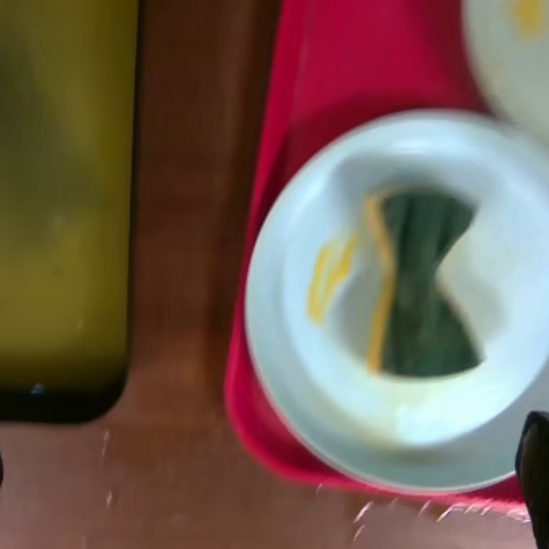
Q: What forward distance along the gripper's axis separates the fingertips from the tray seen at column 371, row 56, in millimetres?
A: 232 mm
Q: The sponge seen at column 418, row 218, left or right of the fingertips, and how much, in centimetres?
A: 7.3 cm to the right
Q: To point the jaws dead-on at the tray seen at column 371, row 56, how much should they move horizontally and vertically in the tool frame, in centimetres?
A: 5.9 cm to the right, 4.5 cm up
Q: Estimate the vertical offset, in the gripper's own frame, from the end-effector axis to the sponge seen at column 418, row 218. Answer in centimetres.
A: 2.0 cm down
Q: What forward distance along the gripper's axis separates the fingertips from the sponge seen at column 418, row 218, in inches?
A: 6.3 in
